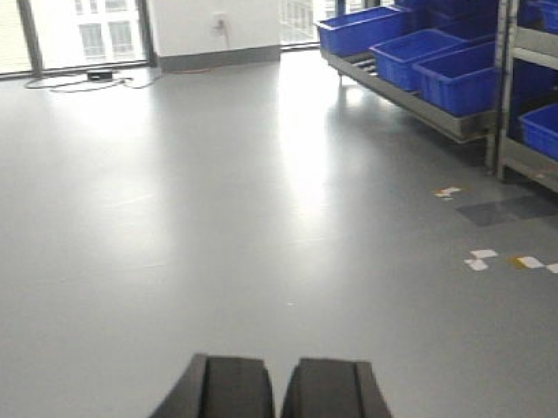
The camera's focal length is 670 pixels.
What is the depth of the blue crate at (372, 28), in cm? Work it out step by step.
Physical size ~ 51.0 cm
Edge pixels: (320, 42), (409, 19)
Apparent size = sqrt((409 - 320)**2 + (42 - 19)**2) = 92 px
Distance = focal length * physical size / apparent size = 670 * 51.0 / 92 = 371.4 cm
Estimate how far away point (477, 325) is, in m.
1.720
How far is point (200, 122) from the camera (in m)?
3.513
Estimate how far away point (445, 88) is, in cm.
260.9
